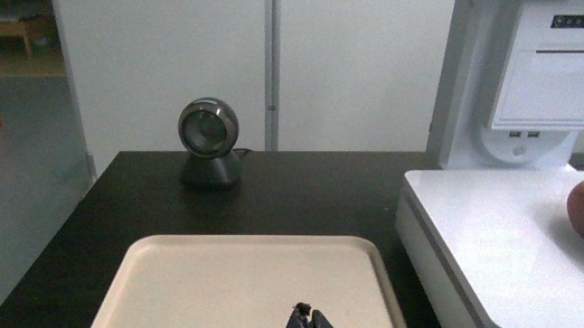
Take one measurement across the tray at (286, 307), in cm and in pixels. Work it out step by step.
Real size ≈ 29.7 cm
Edge pixels: (101, 306), (399, 308)
Size in the image = √((399 - 101)² + (308 - 306)²) = 298 px
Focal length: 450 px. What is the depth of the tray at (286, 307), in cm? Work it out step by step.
Distance from the camera = focal length × real size / size in the image = 450 × 29.7 / 298 = 44.8 cm
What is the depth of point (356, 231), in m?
0.590
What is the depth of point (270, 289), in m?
0.490
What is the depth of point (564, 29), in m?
0.502
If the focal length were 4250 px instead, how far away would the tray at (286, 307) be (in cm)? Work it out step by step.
Distance from the camera = focal length × real size / size in the image = 4250 × 29.7 / 298 = 423.6 cm
